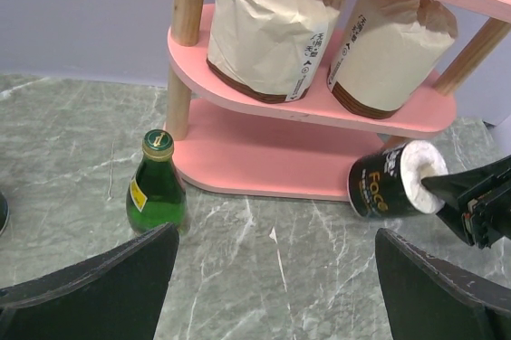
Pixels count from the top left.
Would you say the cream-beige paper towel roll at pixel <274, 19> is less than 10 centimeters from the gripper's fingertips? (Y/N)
N
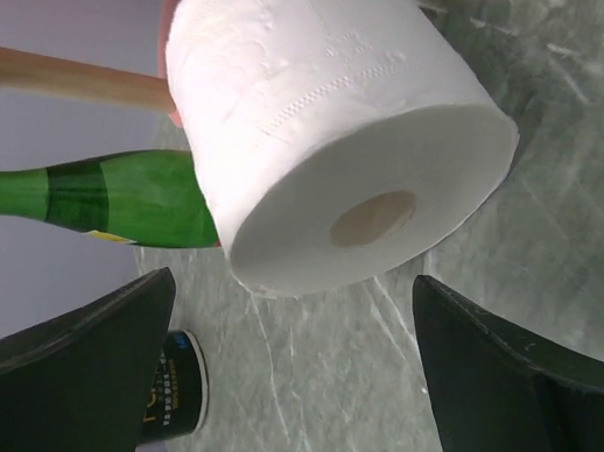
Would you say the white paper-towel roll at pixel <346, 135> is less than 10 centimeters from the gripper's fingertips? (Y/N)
Y
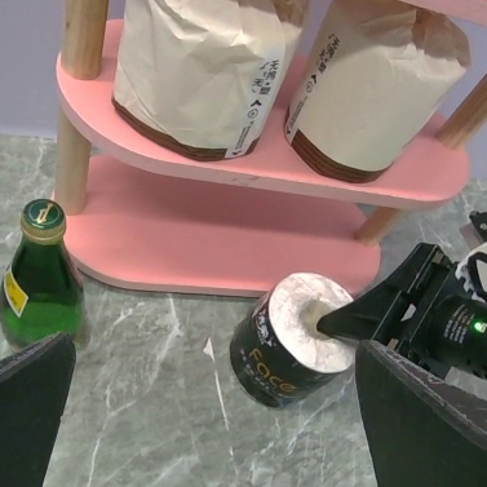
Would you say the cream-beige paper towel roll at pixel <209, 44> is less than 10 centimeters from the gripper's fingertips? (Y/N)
N
